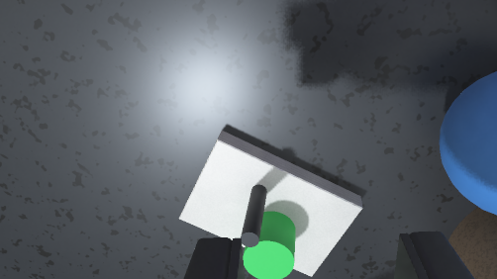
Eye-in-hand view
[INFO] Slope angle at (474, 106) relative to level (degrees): 78
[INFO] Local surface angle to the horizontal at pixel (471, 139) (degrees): 64
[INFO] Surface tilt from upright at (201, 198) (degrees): 90
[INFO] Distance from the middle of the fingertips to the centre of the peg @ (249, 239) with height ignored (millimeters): 37
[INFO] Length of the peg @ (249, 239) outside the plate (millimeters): 35
